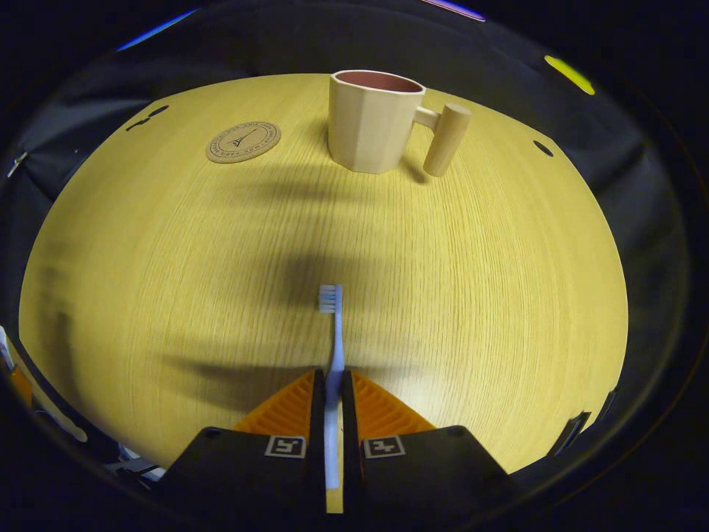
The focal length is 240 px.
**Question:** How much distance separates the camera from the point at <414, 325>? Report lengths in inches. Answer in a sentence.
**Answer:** The estimated depth of the point at <414, 325> from the camera is 6.3 inches.

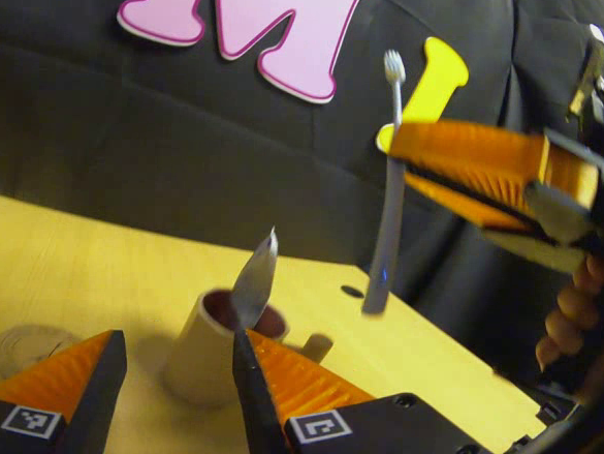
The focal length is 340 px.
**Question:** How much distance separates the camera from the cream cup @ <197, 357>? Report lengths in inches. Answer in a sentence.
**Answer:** The estimated depth of the cream cup @ <197, 357> from the camera is 9.0 inches.

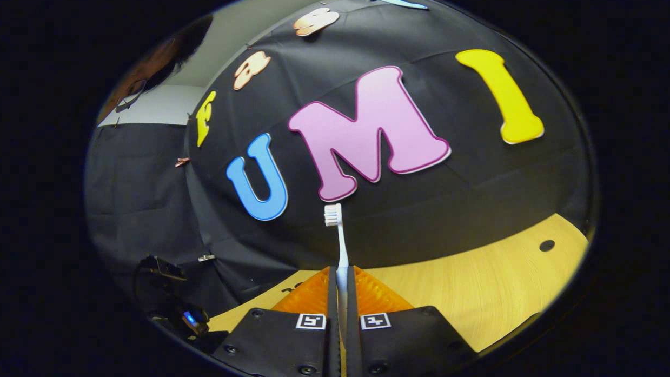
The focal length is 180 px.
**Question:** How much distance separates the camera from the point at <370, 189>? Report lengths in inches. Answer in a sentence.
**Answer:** The estimated depth of the point at <370, 189> from the camera is 16.8 inches.

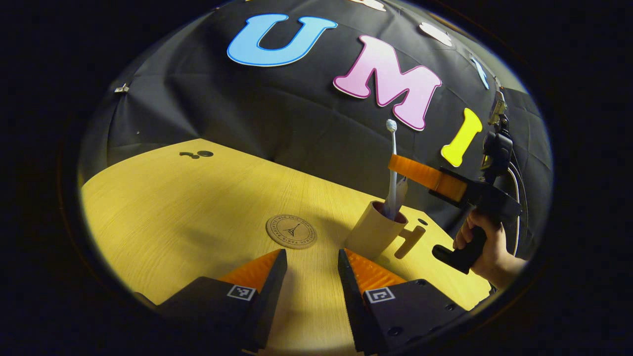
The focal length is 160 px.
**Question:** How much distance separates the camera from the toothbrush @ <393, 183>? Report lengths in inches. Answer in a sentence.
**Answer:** The estimated depth of the toothbrush @ <393, 183> from the camera is 8.7 inches.

